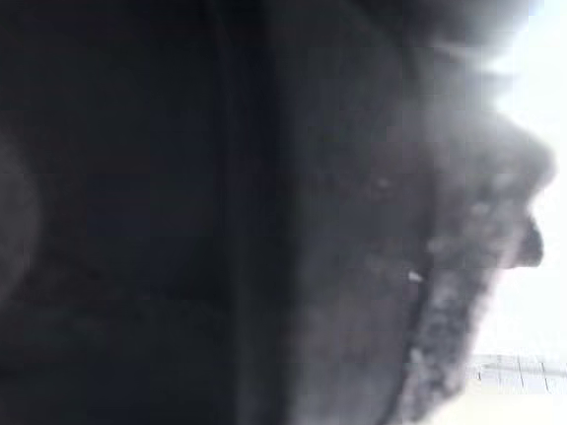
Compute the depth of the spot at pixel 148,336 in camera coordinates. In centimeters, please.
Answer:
The spot at pixel 148,336 sits about 16.0 centimeters away.
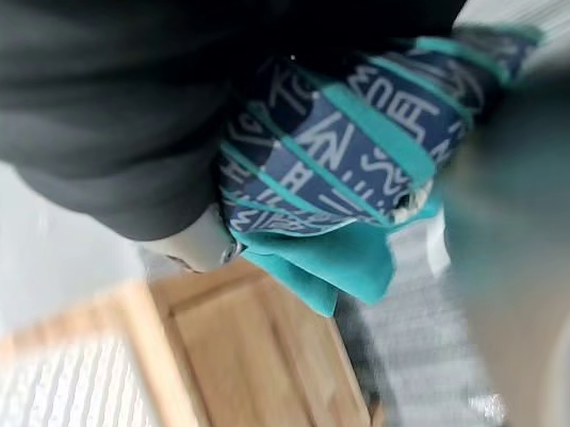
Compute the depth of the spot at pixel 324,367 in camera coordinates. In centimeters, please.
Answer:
The spot at pixel 324,367 sits about 56.9 centimeters away.
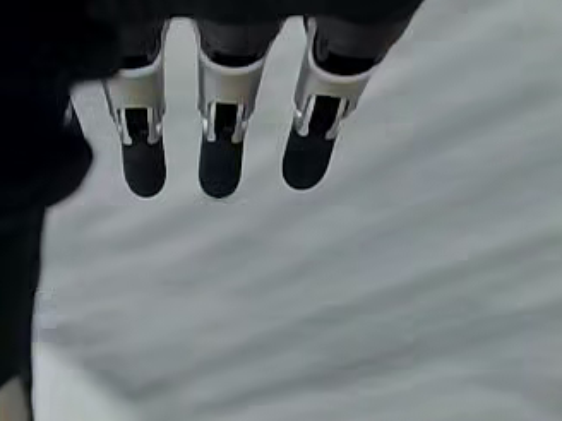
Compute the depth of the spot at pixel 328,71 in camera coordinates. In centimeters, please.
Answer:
The spot at pixel 328,71 sits about 14.1 centimeters away.
